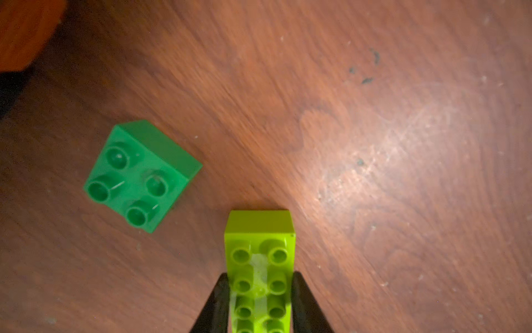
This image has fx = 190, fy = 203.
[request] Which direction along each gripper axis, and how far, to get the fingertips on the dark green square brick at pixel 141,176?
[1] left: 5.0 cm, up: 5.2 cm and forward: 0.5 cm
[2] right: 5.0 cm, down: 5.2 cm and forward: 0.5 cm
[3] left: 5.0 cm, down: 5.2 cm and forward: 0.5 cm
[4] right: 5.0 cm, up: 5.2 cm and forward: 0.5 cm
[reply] [1] left: 5.0 cm, up: 5.2 cm and forward: 0.5 cm
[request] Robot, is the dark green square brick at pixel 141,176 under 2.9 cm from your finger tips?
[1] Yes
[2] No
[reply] [2] No
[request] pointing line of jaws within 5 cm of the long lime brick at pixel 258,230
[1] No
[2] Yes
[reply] [2] Yes
